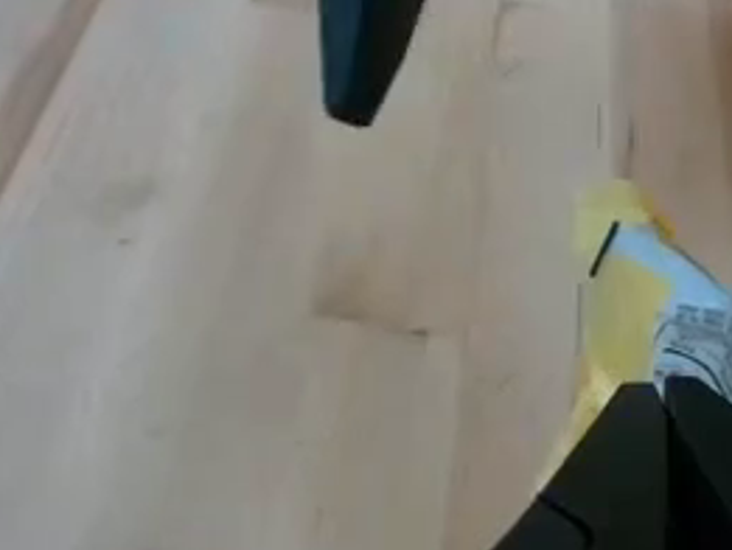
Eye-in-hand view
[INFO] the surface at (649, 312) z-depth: 13.4 centimeters
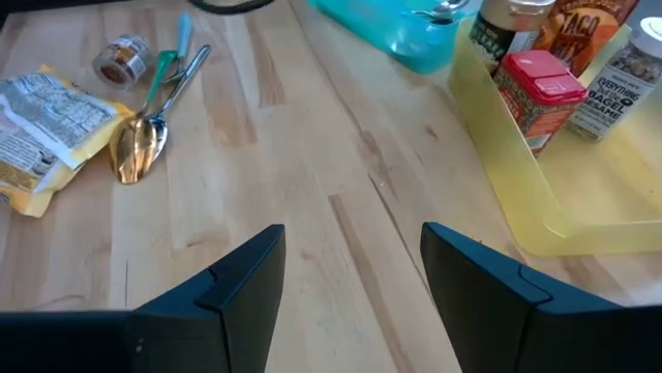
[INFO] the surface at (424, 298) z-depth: 24.9 centimeters
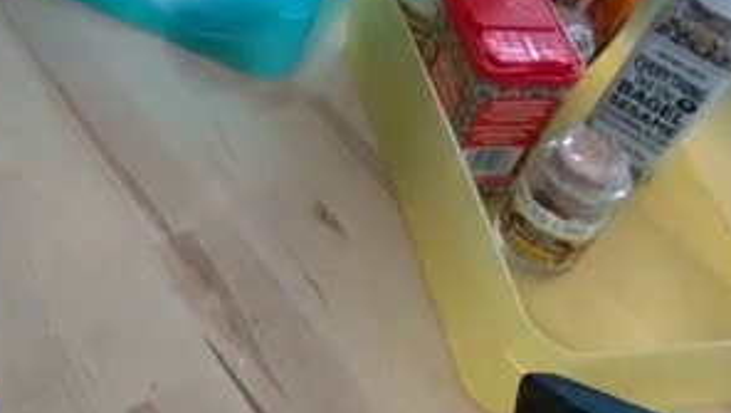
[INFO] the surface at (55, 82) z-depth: 39.1 centimeters
